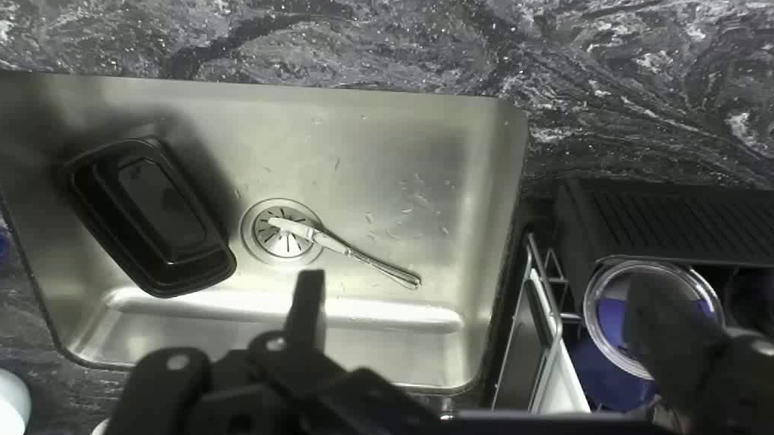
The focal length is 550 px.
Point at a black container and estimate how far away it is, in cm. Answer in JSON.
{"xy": [144, 212], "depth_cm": 73.5}
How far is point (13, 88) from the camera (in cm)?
57.7
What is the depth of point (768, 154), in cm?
48.6
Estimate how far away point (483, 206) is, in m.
0.684
